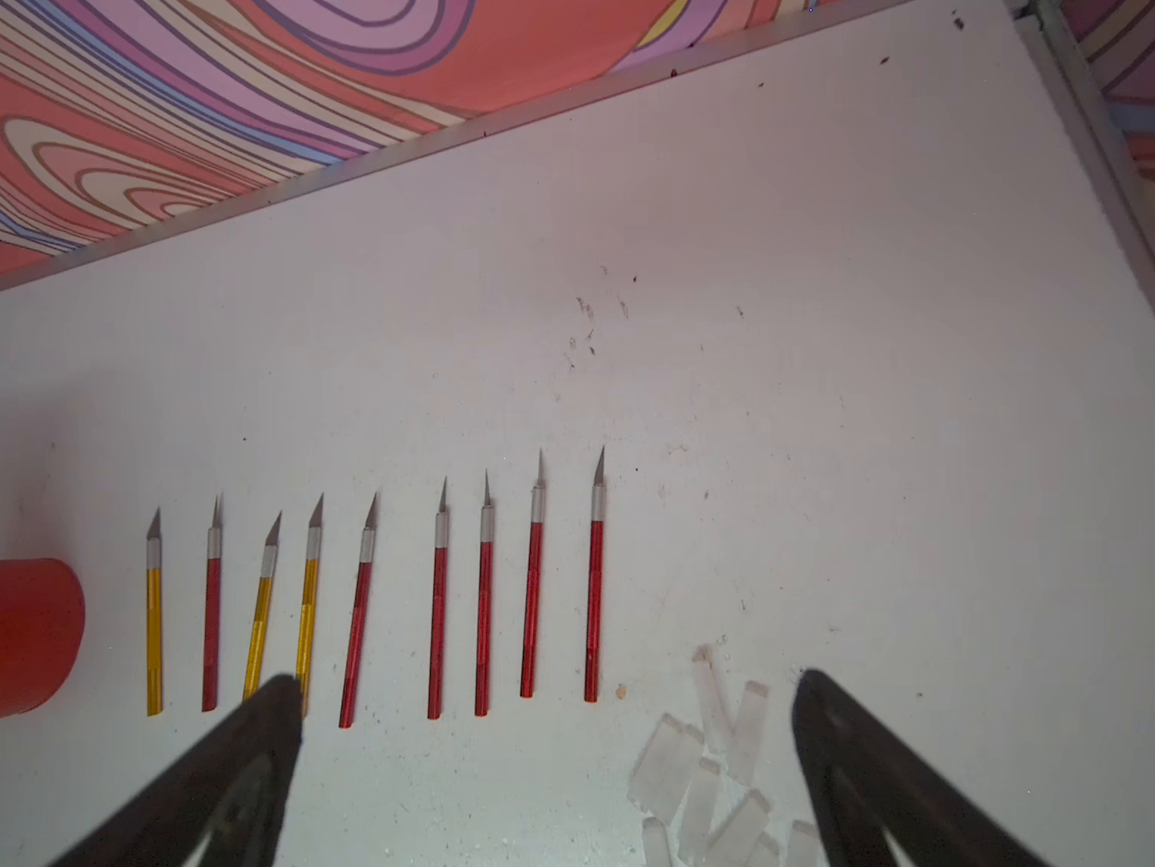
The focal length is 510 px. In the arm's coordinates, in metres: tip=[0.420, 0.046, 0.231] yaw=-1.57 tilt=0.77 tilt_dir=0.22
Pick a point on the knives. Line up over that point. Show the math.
Knives: at (483, 610)
Where the gripper would land: (631, 613)
Error right in the image ≈ -0.092 m
Error up in the image ≈ 0.000 m
Image right, in the arm's axes = (cos(yaw), sin(yaw)) = (cos(-1.57), sin(-1.57)) = (0.001, -1.000)
Image up, in the arm's axes = (-sin(yaw), cos(yaw)) = (1.000, 0.001)
Move = error right · image right + error up · image up = -0.092 · (0.001, -1.000) + 0.000 · (1.000, 0.001) = (0.000, 0.092) m
New position = tip + move = (0.420, 0.046) + (0.000, 0.092) = (0.420, 0.138) m
Distance to move = √(0.000² + 0.092²) = 0.092 m
Lined up to begin with (within 0.02 m)? 0.092 ≥ 0.02, so no
